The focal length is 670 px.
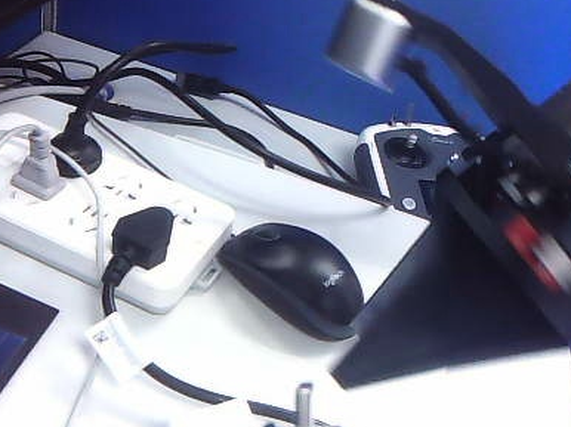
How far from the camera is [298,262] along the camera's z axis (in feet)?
1.48

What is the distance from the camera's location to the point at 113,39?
2.461ft

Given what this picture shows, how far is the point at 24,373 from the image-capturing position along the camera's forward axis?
393 mm

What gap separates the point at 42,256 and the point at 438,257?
0.31 meters

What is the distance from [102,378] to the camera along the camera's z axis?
0.40 metres

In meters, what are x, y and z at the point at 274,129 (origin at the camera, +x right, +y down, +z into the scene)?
(-0.012, -0.090, 0.716)

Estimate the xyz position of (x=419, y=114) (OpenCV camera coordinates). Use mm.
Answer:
(144, -107, 708)

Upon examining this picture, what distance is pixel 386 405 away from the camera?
423 millimetres

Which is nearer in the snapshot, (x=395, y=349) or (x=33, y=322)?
(x=395, y=349)

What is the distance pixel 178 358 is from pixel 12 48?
43.9cm

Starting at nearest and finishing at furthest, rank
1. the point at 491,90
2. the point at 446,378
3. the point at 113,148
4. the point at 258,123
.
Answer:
the point at 491,90 → the point at 446,378 → the point at 113,148 → the point at 258,123

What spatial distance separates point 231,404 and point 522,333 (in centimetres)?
20.6

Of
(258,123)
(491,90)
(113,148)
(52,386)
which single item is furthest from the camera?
(258,123)

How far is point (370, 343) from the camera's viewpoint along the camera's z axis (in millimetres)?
230

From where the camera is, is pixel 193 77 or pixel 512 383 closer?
pixel 512 383

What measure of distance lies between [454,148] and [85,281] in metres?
0.38

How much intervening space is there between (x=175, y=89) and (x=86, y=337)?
0.587 feet

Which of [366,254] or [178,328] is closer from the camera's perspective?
[178,328]

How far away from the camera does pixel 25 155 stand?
477 millimetres

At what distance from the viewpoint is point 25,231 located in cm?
44.2

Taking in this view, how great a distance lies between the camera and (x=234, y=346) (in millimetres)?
435

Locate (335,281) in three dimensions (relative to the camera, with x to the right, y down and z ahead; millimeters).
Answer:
(33, 45, 446)
